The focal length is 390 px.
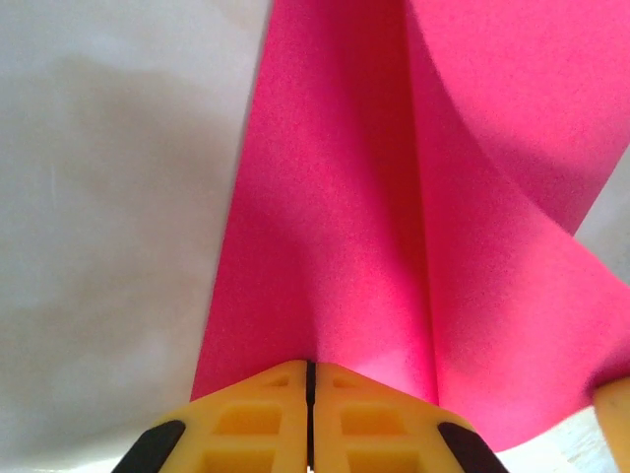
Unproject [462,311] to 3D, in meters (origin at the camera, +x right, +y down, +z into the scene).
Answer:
(0.038, 0.018, 0.095)

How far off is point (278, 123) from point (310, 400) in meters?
0.053

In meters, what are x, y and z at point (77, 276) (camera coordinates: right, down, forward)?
(-0.038, 0.006, 0.064)

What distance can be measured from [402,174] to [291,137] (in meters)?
0.025

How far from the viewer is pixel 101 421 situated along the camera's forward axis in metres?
0.078

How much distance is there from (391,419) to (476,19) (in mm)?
74

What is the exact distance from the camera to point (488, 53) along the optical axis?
0.074 metres

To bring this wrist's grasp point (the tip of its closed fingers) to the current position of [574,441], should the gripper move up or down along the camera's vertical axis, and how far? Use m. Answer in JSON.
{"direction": "down", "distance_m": 0.065}

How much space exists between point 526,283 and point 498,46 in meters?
0.051

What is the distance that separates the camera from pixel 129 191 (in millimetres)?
61

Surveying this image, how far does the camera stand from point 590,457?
208 mm

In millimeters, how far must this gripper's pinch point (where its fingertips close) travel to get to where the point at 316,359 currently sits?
7

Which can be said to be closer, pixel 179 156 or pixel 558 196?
pixel 179 156

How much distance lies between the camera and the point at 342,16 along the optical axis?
6.1cm

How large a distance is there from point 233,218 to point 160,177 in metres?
0.014

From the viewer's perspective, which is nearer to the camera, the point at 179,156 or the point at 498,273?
the point at 179,156

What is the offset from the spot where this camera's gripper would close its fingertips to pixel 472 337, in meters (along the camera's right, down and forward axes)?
(0.041, -0.009, 0.004)

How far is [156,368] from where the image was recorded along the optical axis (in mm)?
77

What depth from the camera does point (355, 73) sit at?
0.216 ft

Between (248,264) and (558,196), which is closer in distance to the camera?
(248,264)

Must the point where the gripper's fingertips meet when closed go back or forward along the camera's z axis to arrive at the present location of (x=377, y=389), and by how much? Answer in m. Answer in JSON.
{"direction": "back", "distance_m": 0.018}

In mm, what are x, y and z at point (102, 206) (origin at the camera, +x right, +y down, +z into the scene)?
(-32, -5, 61)

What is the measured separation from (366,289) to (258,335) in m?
0.026

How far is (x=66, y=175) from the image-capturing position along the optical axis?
0.057 meters

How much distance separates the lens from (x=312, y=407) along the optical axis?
7.5 cm
